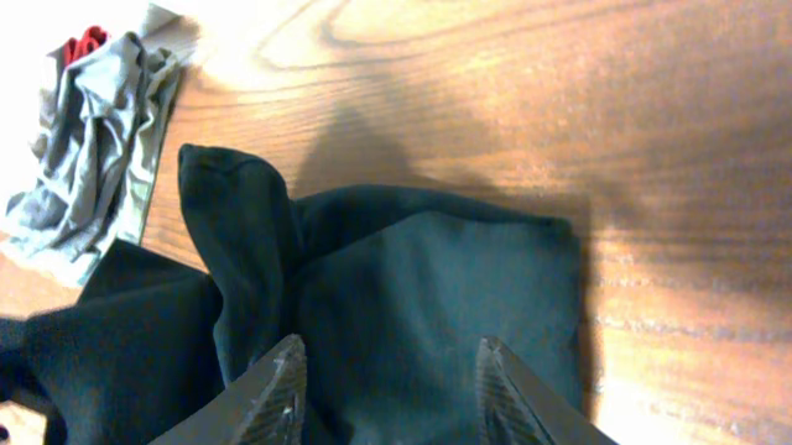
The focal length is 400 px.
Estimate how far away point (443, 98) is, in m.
0.239
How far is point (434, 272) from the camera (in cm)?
19.7
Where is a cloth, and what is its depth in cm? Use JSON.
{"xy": [83, 208], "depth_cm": 40.4}
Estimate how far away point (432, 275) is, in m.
0.197
